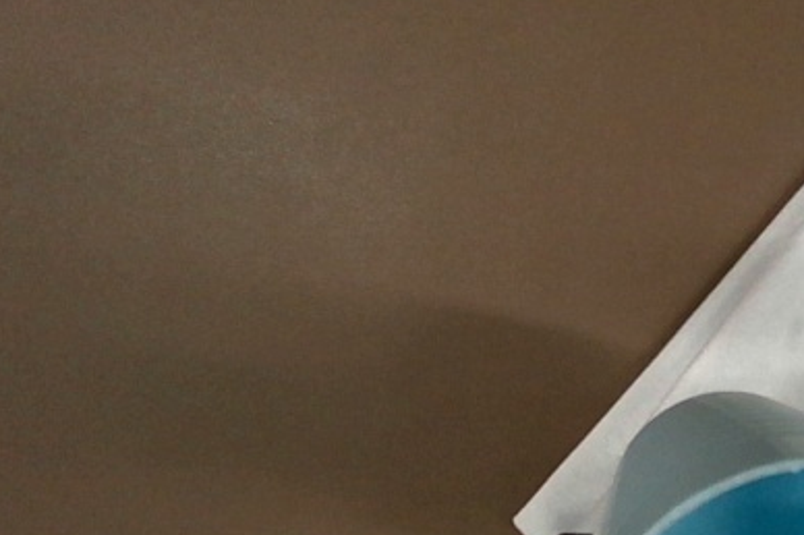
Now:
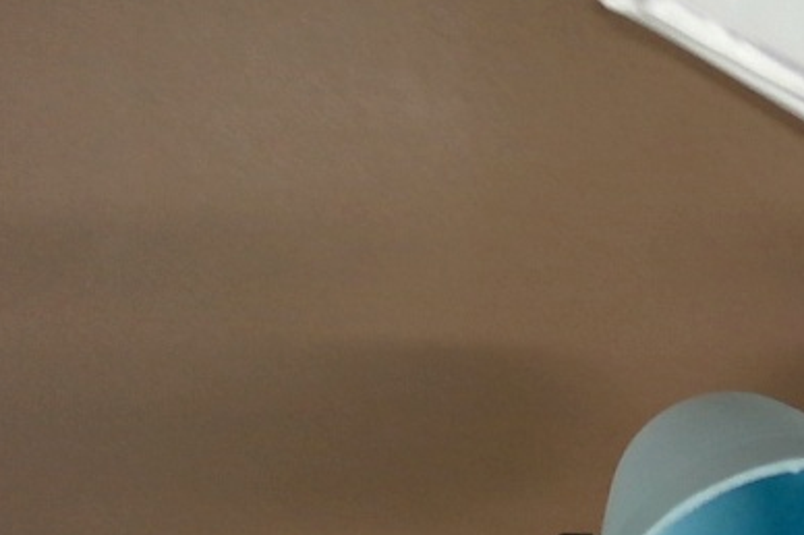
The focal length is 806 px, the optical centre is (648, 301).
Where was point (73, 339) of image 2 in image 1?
out of view
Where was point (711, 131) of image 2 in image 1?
out of view
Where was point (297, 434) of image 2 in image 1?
out of view
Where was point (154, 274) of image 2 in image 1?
out of view
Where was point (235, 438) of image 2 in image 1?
out of view
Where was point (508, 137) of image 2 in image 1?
out of view
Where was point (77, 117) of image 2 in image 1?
out of view
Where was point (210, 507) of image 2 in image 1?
out of view
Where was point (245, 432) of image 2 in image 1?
out of view
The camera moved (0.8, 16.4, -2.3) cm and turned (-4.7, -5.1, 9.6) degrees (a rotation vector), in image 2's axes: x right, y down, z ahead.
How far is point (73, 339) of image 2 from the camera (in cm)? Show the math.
In image 1: out of view, so can't triangulate
Depth by eye ~ 31.8 cm
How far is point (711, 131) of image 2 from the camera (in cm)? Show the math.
In image 1: out of view, so can't triangulate
Depth by eye ~ 30.3 cm
